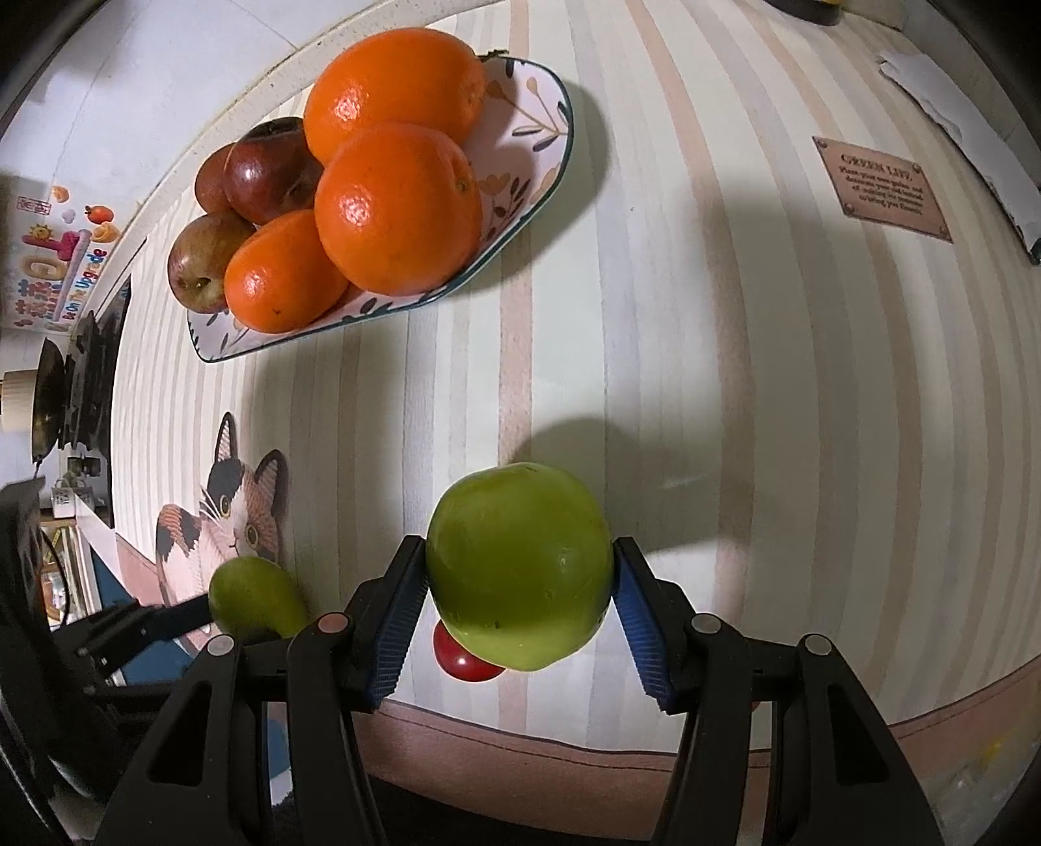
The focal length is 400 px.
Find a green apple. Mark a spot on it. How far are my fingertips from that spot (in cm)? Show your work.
Where the fingertips would meet: pixel (521, 553), depth: about 12.9 cm
Green apple: pixel (518, 563), depth: about 9.0 cm
Forward = object depth - fingertip depth = 9.0 - 12.9 = -3.9 cm
Right of the fingertips: about -0.1 cm
Down from the fingertips: about -0.9 cm
Straight-line distance = sqrt(forward^2 + right^2 + down^2) = sqrt((-3.9)^2 + (-0.1)^2 + (-0.9)^2) = 4.0 cm
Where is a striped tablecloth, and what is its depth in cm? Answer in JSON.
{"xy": [716, 364], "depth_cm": 12.8}
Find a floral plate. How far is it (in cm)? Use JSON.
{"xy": [520, 152], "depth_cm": 14.2}
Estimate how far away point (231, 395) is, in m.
0.220
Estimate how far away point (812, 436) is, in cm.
11.5
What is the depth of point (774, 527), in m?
0.120
